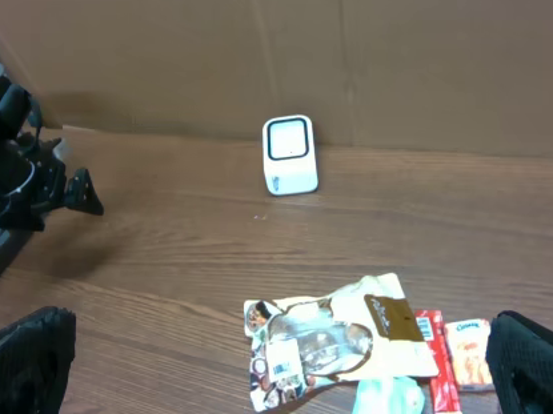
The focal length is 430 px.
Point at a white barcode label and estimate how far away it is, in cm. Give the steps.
Location: (281, 352)
Endpoints: (280, 341), (286, 376)
Size in pixels = √((286 − 280)² + (376 − 341)²) = 36 px
Actual size ≈ 4.3 cm
Depth = focal length × actual size / size in pixels = 430 × 4.3 / 36 = 51.4 cm
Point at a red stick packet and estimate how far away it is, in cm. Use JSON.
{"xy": [429, 320], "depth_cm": 55.7}
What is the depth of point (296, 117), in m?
0.783
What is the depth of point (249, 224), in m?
0.742
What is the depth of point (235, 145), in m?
0.910
